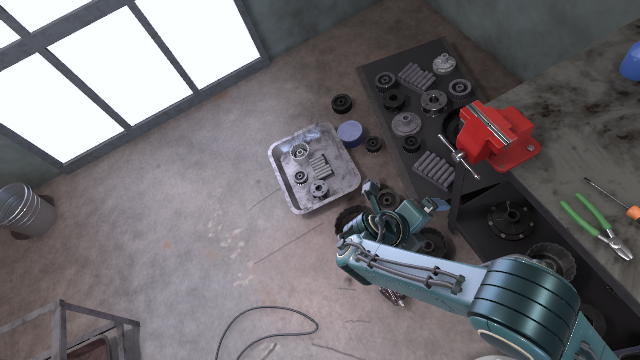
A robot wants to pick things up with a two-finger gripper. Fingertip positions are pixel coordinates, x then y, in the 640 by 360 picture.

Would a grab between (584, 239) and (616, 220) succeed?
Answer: Yes

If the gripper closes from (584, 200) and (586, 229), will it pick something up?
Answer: No

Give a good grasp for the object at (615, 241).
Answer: [[582, 234], [612, 218]]

